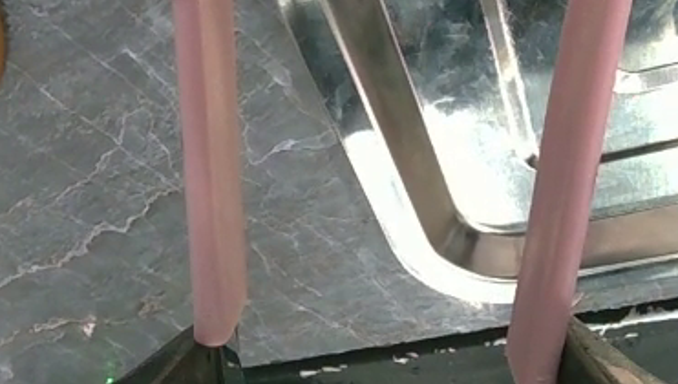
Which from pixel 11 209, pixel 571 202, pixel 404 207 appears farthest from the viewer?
pixel 11 209

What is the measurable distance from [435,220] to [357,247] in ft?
0.101

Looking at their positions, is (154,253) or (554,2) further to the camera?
(154,253)

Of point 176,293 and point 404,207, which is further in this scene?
point 176,293

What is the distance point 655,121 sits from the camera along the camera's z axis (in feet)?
0.650

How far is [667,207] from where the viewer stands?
22.1 cm

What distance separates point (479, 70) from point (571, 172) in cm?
8.0

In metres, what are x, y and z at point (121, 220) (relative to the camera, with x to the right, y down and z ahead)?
(-0.063, 0.009, 0.236)

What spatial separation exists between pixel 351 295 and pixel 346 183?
0.167ft

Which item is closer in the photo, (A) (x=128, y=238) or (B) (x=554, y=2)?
(B) (x=554, y=2)

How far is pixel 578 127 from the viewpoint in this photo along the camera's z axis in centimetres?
11.4

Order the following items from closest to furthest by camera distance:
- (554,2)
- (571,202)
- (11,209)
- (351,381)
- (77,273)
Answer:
(571,202), (554,2), (11,209), (77,273), (351,381)

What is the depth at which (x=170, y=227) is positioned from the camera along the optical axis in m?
0.238

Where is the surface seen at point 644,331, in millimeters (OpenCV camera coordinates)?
(105, 48, 263)

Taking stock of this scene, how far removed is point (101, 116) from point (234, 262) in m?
0.090

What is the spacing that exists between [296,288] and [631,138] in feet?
0.372

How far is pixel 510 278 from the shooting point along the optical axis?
0.230m

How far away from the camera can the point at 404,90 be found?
196 mm

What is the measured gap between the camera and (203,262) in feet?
0.429

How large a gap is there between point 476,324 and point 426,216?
6.5 cm

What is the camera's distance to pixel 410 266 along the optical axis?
22.7cm

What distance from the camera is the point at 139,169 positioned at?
221 millimetres

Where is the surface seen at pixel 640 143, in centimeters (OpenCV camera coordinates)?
(8.0, -1.3, 20.4)
